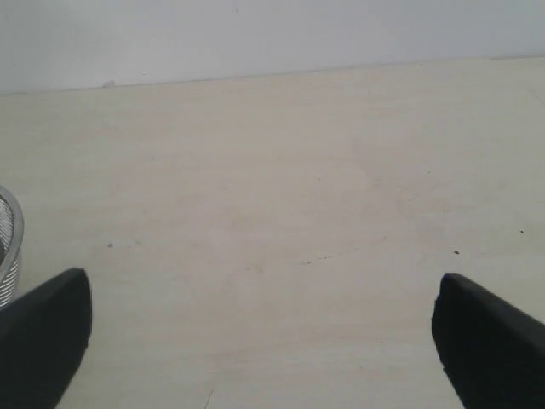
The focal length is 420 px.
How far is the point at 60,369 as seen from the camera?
0.294ft

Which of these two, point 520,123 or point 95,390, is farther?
point 520,123

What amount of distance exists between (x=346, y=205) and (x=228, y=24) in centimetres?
36.3

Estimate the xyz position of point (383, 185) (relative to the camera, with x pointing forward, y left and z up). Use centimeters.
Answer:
(40.9, -10.9, 0.0)

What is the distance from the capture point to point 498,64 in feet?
2.065

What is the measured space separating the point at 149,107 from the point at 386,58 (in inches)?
14.41

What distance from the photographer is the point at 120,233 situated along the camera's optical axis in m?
0.376

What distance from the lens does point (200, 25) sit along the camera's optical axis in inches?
24.06

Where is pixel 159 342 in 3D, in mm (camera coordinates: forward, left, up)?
(283, 75, -105)

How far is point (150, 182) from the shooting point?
0.439 meters

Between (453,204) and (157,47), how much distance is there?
46.9 cm

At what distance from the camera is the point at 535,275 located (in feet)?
1.015

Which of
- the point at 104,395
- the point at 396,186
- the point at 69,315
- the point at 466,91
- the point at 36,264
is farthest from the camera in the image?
the point at 466,91

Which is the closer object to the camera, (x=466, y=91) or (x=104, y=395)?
(x=104, y=395)

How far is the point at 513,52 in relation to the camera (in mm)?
658

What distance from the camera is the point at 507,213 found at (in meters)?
0.365

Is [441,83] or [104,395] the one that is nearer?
[104,395]

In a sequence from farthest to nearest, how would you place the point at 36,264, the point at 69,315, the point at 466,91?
the point at 466,91 > the point at 36,264 > the point at 69,315

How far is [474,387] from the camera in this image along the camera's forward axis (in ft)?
0.286

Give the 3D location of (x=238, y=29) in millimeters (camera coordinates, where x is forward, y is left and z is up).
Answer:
(617, 47, 229)

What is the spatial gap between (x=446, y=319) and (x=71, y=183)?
0.433 meters

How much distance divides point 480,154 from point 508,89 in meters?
0.181

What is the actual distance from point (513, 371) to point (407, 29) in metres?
0.637
